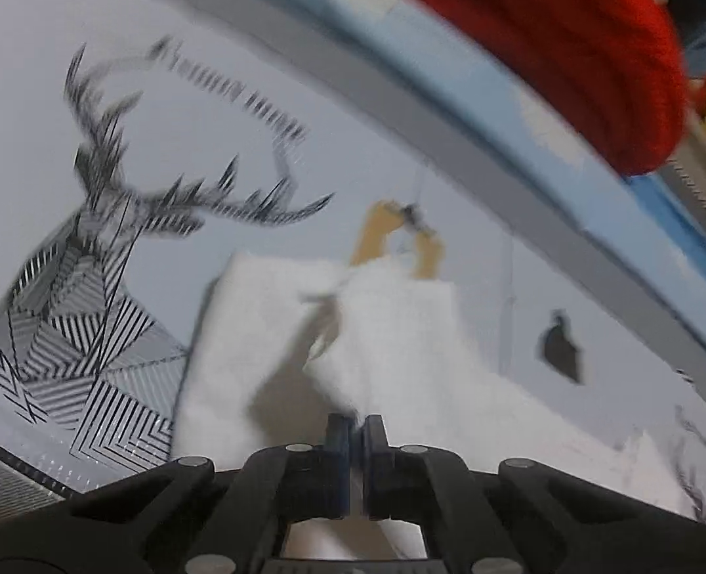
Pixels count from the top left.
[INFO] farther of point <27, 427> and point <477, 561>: point <27, 427>
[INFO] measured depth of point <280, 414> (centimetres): 20.1
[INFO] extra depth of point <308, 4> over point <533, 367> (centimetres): 6.1
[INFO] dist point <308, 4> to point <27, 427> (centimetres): 41.3
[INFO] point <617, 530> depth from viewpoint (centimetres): 6.2
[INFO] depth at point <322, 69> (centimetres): 37.4
